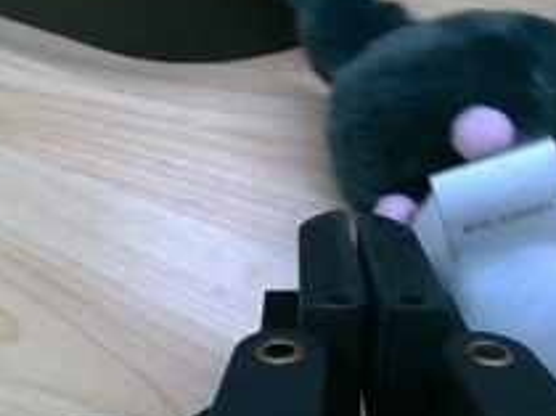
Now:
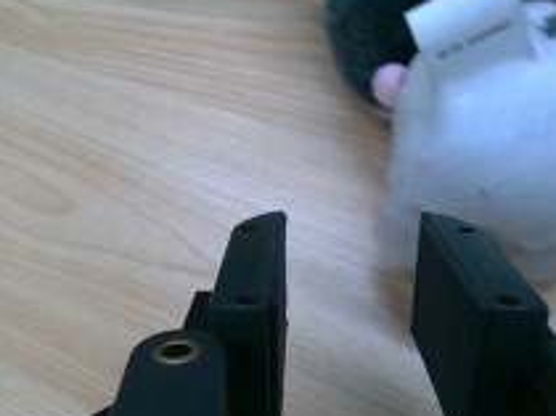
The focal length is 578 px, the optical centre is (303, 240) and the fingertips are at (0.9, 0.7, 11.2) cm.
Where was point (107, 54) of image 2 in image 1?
[69, 144]
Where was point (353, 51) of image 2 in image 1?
[354, 169]
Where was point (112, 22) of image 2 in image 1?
[78, 106]
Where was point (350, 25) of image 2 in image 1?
[355, 142]
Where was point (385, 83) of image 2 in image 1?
[389, 215]
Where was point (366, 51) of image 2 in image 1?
[370, 174]
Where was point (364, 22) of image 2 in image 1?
[371, 143]
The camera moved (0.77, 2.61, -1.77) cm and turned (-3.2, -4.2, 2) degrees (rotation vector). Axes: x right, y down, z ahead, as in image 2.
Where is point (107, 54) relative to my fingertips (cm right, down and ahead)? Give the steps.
Match in image 1: (69, 144)
Lens distortion: small
Corrected for the turn = (69, 144) rotated by (3.2, 4.2, -2) degrees = (111, 121)
Parallax in y = 121 − 54 = 67 px
Pixels from centre = 121 − 240 = -119 px
Depth = (focal length × move down − pixels from centre × move ahead) ÷ parallax = (578 × 2.61 − (-119) × (-1.77)) ÷ 67 = (1508.58 − 210.63) ÷ 67 = 1297.95 ÷ 67 = 19.4 cm
Right of the camera = (x − centre x) × depth ÷ focal length = (107 − 303) × 19.4 ÷ 578 = -6.6 cm
Down from the camera = (y − centre y) × depth ÷ focal length = (54 − 240) × 19.4 ÷ 578 = -6.2 cm
From the fingertips = (right, down, depth) − fingertips = (-6.6, -6.2, 19.4) − (0.9, 0.7, 11.2) = (-7.5, -6.9, 8.2) cm
Between the fingers? no
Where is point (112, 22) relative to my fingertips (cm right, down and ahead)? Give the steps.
Match in image 1: (78, 106)
Lens distortion: small
Corrected for the turn = (78, 106) rotated by (3.2, 4.2, -2) degrees = (118, 83)
Parallax in y = 83 − 22 = 61 px
Pixels from centre = 83 − 240 = -157 px
Depth = (focal length × move down − pixels from centre × move ahead) ÷ parallax = (578 × 2.61 − (-157) × (-1.77)) ÷ 61 = (1508.58 − 277.89) ÷ 61 = 1230.69 ÷ 61 = 20.2 cm
Right of the camera = (x − centre x) × depth ÷ focal length = (112 − 303) × 20.2 ÷ 578 = -6.7 cm
Down from the camera = (y − centre y) × depth ÷ focal length = (22 − 240) × 20.2 ÷ 578 = -7.6 cm
From the fingertips = (right, down, depth) − fingertips = (-6.7, -7.6, 20.2) − (0.9, 0.7, 11.2) = (-7.6, -8.3, 9.0) cm
Between the fingers? no
